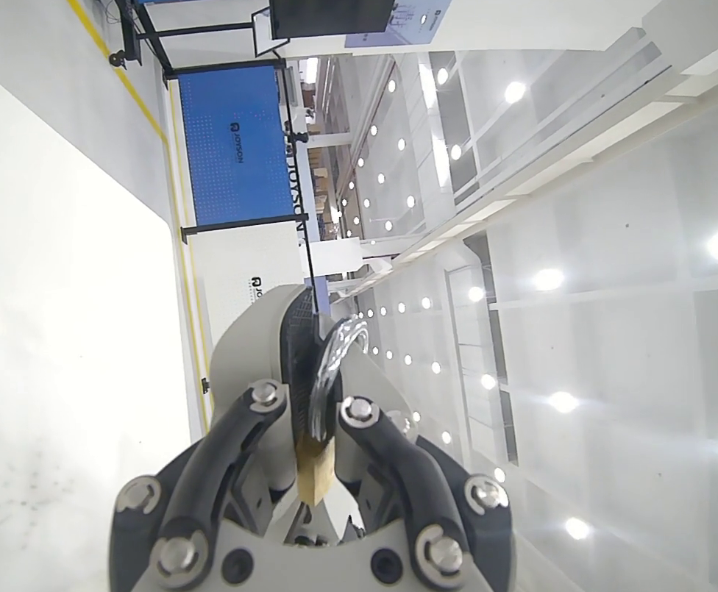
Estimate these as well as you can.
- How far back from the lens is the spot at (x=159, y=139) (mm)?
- The spot at (x=159, y=139) sits about 2847 mm away.
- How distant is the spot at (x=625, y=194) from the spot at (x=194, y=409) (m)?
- Just about 4.927 m.
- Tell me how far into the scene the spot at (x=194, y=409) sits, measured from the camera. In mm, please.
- Estimated at 2809 mm.
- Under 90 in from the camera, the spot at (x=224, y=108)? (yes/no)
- No.
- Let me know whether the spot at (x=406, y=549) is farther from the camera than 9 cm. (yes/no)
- No.
